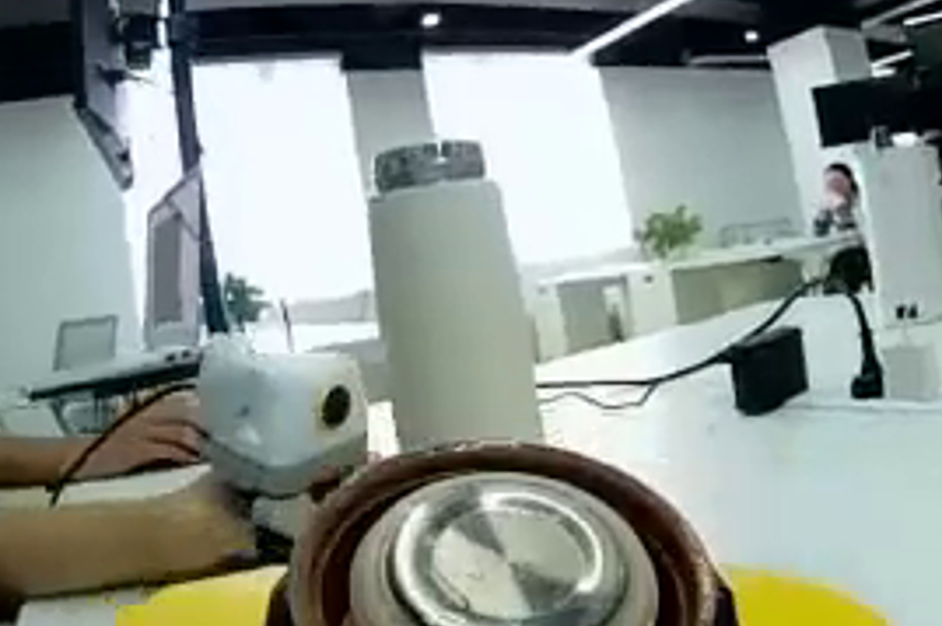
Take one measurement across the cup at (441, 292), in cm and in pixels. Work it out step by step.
Physical size ≈ 6.5 cm
Edge pixels: (374, 298), (525, 286)
Size in pixels = √((525 − 374)² + (298 − 286)²) = 151 px
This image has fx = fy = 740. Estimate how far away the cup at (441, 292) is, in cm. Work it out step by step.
Distance from the camera = focal length × physical size / size in pixels = 740 × 6.5 / 151 = 31.9 cm
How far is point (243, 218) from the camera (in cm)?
455.8
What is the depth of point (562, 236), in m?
5.51
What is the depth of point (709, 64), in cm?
595.0
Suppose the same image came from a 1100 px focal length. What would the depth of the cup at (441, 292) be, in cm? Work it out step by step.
Distance from the camera = focal length × physical size / size in pixels = 1100 × 6.5 / 151 = 47.4 cm
